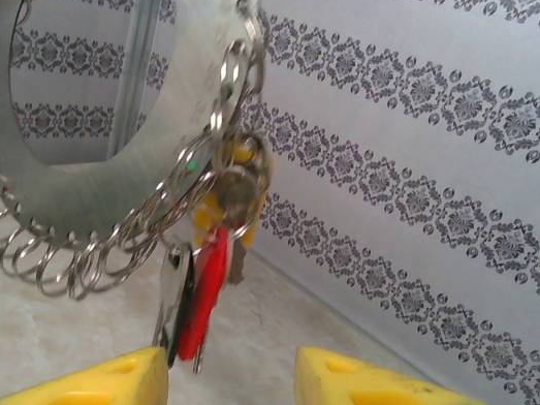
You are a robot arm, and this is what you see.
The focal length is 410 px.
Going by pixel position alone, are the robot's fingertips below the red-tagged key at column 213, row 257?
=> Yes.
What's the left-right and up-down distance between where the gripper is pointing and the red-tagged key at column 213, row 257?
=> Go 0.2 in to the left and 0.4 in up.
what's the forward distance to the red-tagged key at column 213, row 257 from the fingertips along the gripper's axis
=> 1.3 in.
